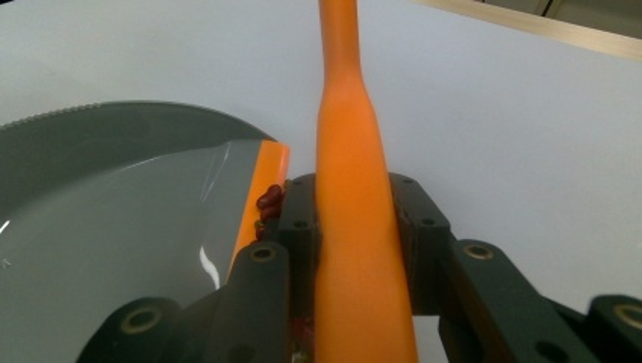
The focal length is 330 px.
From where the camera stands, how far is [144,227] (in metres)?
0.163

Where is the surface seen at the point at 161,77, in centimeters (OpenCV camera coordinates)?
(-12.1, -7.9, 24.9)

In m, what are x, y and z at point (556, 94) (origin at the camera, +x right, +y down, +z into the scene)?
(0.172, -0.063, 0.238)

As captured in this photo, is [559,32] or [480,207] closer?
[480,207]

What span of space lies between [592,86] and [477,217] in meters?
0.169

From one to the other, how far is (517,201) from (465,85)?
10.8 centimetres

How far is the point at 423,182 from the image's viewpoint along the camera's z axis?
0.601 feet

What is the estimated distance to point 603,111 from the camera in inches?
8.89

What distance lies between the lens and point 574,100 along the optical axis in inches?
9.18

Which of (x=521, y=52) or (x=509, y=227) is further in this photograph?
(x=521, y=52)

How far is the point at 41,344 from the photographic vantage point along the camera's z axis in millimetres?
129

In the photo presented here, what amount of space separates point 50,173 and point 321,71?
18.3 cm

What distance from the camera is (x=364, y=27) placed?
302mm

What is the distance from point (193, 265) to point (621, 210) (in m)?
0.219

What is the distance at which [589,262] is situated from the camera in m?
0.153

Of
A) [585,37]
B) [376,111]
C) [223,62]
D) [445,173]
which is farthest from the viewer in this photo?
[585,37]

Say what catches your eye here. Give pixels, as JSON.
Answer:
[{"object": "orange handle", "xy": [356, 227]}]

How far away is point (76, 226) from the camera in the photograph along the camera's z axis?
164 mm
